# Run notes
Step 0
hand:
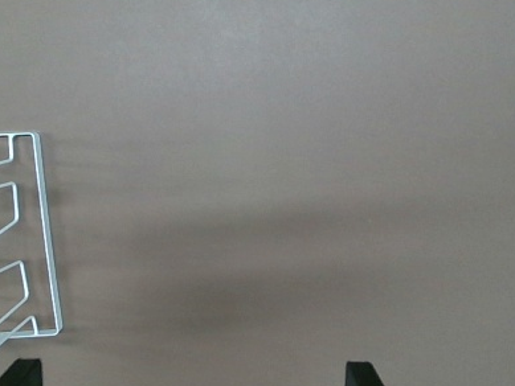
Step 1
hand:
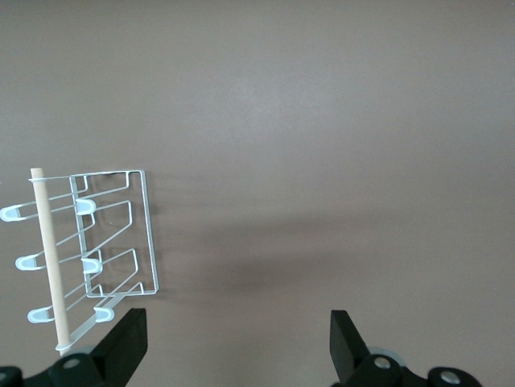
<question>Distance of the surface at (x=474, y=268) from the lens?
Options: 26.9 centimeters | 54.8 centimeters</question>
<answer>54.8 centimeters</answer>
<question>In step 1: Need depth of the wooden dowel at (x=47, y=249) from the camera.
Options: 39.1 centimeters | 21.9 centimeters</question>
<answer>39.1 centimeters</answer>
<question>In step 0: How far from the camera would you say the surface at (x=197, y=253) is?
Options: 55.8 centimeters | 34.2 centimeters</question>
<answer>55.8 centimeters</answer>
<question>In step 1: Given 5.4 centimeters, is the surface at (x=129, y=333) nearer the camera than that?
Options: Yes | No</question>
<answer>No</answer>
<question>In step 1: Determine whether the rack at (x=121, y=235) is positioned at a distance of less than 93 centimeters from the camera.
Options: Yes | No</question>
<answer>Yes</answer>
